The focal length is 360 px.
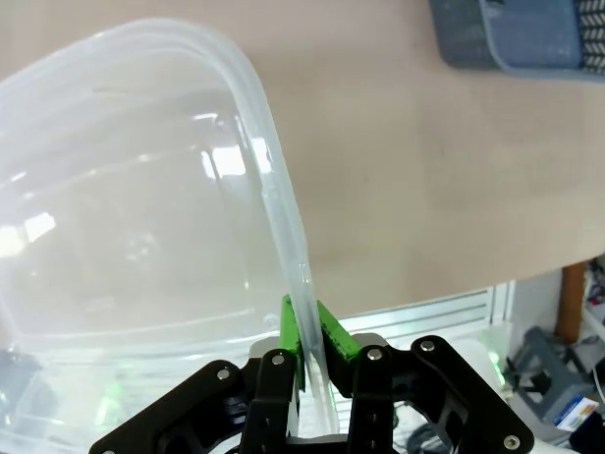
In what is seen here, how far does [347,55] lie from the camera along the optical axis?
1.039ft

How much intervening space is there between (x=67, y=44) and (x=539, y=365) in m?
2.121

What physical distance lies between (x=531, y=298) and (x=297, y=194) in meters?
1.642

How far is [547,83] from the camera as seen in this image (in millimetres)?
316

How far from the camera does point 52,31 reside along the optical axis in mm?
293

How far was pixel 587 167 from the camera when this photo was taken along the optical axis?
34.9 centimetres

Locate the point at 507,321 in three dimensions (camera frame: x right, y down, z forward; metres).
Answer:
(0.396, 0.180, 0.594)

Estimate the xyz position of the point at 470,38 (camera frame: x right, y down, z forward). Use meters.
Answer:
(0.140, -0.157, 0.245)

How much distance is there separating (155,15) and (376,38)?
8.81 inches

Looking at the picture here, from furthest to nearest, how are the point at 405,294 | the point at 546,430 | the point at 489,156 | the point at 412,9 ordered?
the point at 546,430 > the point at 405,294 > the point at 489,156 > the point at 412,9

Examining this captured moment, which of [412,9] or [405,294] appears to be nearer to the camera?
[412,9]

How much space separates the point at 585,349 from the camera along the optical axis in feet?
4.846

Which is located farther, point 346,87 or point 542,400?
point 542,400

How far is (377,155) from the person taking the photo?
35.1 cm

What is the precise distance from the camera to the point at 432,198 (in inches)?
14.43

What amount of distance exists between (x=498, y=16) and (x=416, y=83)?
12.9 centimetres

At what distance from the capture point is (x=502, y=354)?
1.969ft

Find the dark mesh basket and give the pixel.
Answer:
(523, 33)
